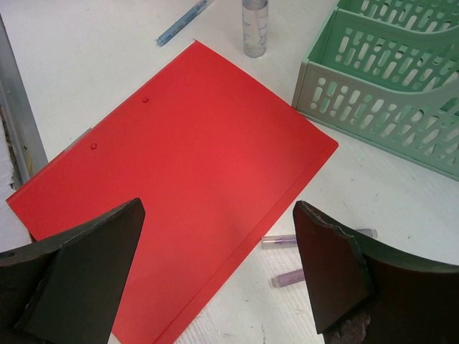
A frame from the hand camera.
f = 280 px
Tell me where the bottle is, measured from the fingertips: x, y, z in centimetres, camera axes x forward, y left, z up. (18.8, -3.6, 20.9)
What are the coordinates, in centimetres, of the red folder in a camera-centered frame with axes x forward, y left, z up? (33.3, 1.6, 2.6)
